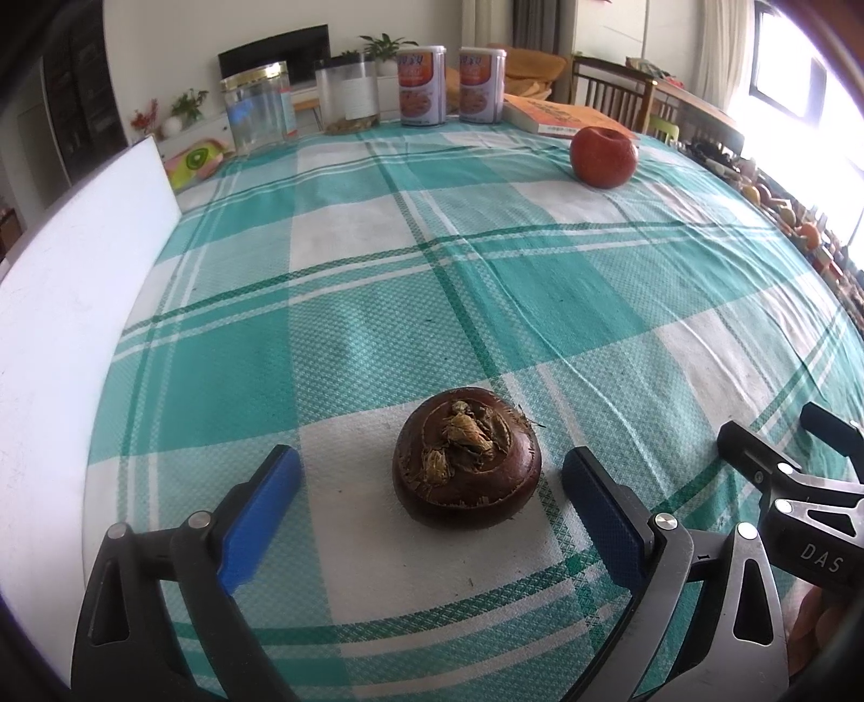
Tell me the width of the dark brown round fruit in the real world. Tell me briefly. Answer: Around 4.4 centimetres, I'd say.
which one closer to camera, the gold-lidded jar or the dark brown round fruit? Tell me briefly. Answer: Should be the dark brown round fruit.
